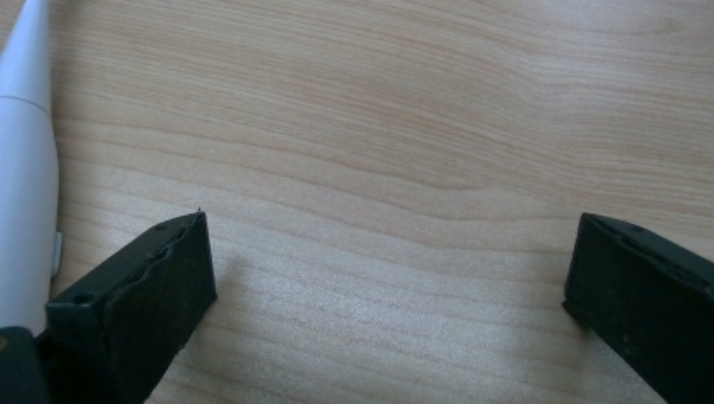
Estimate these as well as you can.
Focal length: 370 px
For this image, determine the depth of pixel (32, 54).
4.6 inches

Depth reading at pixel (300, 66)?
5.3 inches

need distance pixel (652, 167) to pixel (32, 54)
8.0 inches

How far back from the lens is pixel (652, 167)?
4.6 inches

